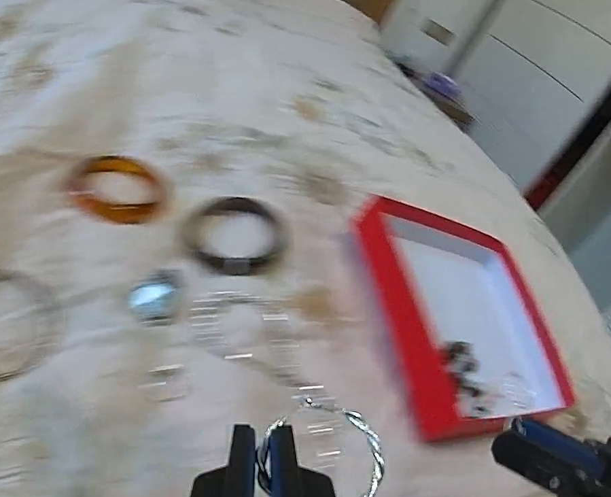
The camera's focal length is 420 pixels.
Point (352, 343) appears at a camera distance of 11.5 in.
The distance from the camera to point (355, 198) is 16.7 in.
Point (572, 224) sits 64.2 in from the camera.
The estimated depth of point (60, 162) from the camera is 11.0 in.
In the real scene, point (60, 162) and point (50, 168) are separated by 0.4 in, point to point.
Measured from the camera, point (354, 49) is 44.9 in away.
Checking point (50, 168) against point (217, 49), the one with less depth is point (50, 168).
